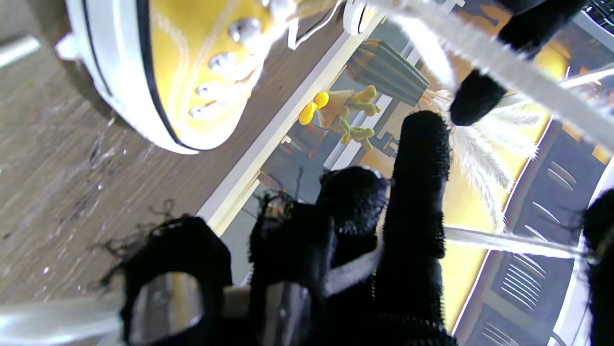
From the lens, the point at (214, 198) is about 480 millimetres away.
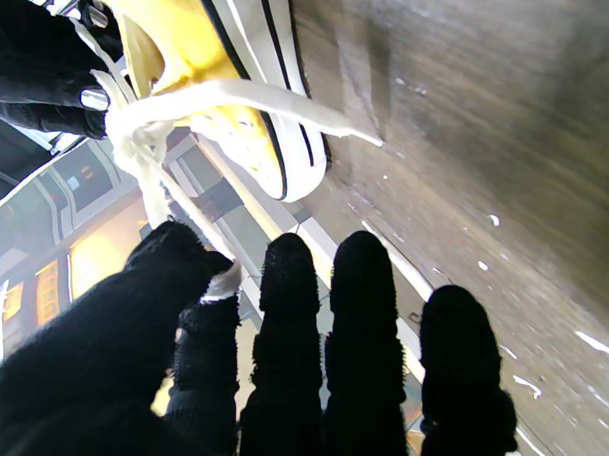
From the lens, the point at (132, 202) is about 791 millimetres away.
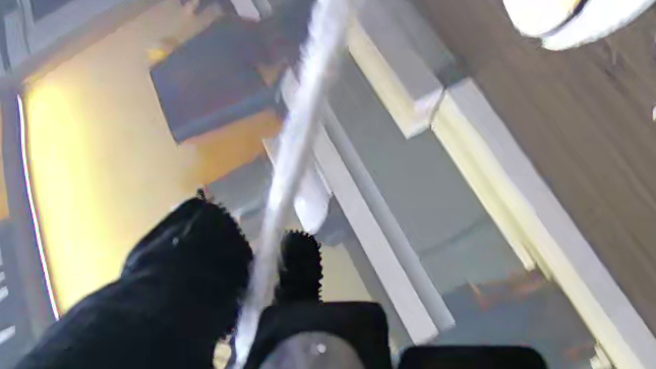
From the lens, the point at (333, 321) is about 70 millimetres away.
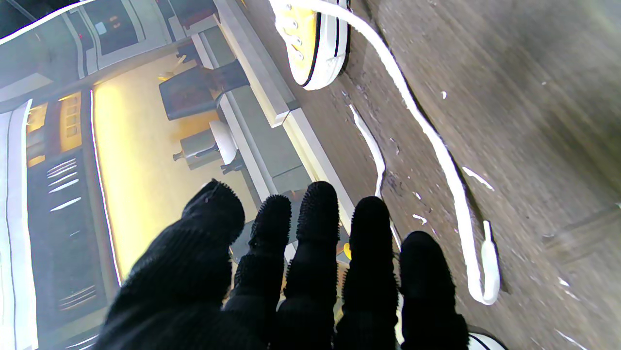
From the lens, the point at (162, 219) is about 519 millimetres away.
